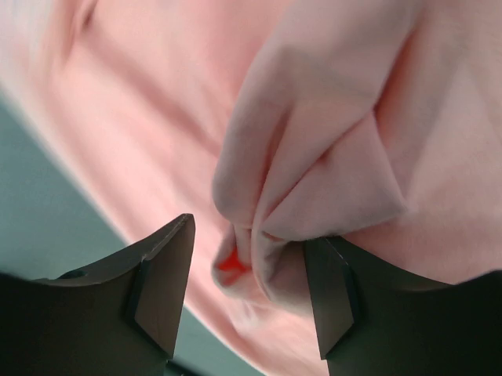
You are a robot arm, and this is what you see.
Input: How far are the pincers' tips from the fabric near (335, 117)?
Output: 2.6 in
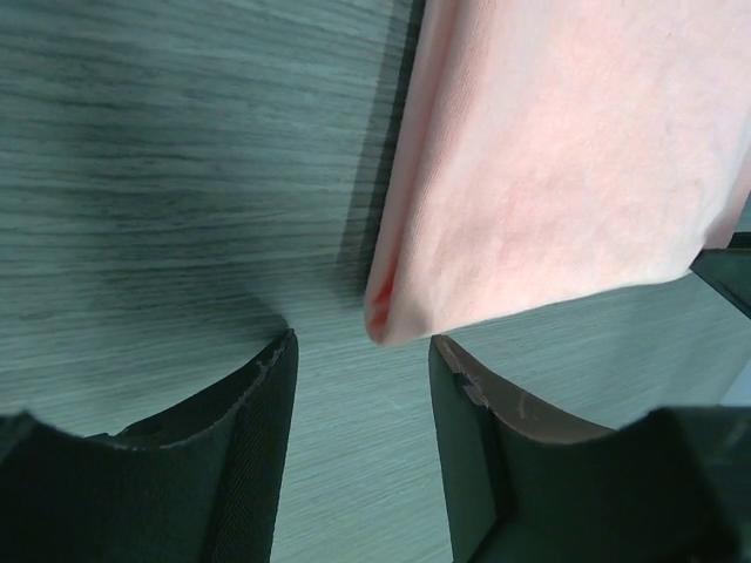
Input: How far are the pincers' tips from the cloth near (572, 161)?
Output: 3.8 in
